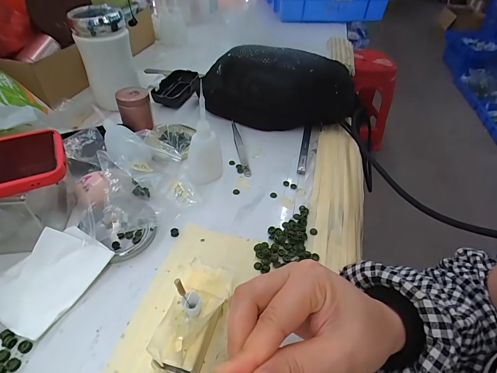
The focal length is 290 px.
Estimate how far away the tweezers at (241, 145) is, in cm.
43.5
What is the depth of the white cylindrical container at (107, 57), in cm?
46.1
